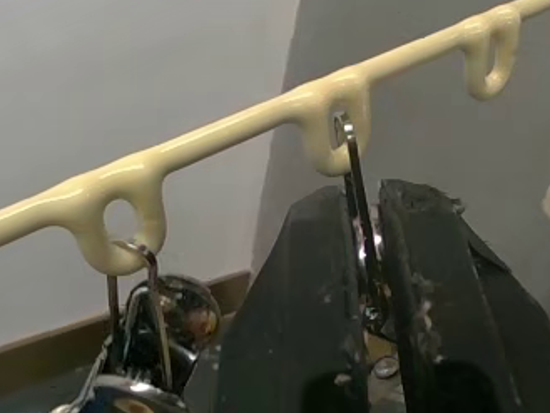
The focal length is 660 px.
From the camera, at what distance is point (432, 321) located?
0.068 m

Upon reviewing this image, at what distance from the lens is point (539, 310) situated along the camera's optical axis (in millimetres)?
70

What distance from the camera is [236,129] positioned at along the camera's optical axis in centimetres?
10.1

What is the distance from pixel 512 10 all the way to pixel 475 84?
0.62 inches

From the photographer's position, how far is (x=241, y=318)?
0.243ft

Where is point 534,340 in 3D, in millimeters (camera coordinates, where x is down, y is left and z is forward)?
(14, -27, 67)

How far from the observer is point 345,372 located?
2.58 inches

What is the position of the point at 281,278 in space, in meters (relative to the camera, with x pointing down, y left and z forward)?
(0.008, -0.001, 0.078)

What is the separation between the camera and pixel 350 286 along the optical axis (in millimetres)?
74

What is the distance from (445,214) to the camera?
0.085 metres

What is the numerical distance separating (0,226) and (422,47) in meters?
0.073

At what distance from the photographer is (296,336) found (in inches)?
2.72

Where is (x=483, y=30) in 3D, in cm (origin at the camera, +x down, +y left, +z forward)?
(-3.2, -3.9, 11.7)

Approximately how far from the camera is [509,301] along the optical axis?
2.78 inches
